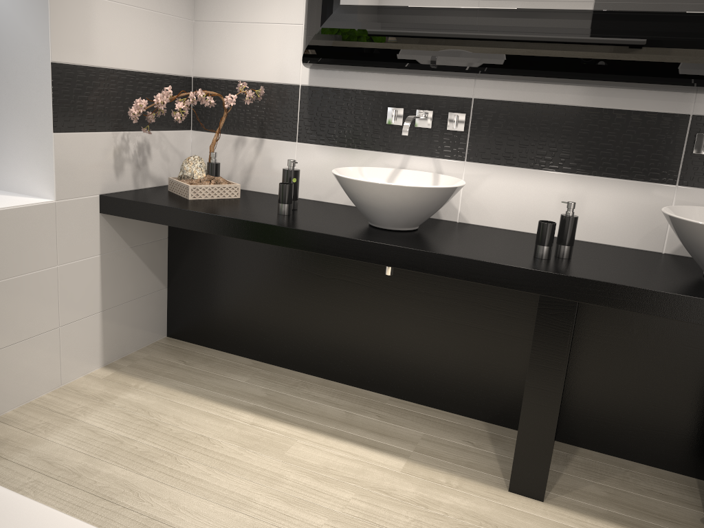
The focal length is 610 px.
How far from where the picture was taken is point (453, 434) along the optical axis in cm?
261

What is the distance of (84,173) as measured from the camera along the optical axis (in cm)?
265

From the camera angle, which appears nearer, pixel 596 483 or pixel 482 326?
pixel 596 483

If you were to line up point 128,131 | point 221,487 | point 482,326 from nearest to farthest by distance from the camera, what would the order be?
1. point 221,487
2. point 482,326
3. point 128,131

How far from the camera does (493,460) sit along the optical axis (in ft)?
7.98

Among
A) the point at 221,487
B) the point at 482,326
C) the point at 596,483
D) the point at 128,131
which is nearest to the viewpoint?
the point at 221,487

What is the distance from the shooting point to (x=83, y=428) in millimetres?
2423

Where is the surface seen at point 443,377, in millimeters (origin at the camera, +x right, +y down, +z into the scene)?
(418, 609, 2772)

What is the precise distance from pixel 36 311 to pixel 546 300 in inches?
80.1

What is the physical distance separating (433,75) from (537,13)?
54cm

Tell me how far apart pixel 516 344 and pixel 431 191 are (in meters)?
0.80

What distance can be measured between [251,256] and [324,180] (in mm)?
529

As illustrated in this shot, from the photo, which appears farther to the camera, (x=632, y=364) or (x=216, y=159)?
(x=216, y=159)

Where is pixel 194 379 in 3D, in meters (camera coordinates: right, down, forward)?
(-0.75, 0.65, 2.91)

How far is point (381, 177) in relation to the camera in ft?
9.12

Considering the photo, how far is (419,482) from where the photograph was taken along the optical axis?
7.39 feet

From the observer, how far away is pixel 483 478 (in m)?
2.31

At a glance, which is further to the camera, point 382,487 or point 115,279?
point 115,279

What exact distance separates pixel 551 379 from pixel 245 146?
1.91 m

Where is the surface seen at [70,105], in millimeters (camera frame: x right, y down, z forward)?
(-1169, -575, 2530)

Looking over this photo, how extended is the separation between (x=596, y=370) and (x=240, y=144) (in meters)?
2.02

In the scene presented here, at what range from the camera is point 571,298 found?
2.03 m

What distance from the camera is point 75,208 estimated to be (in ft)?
8.67
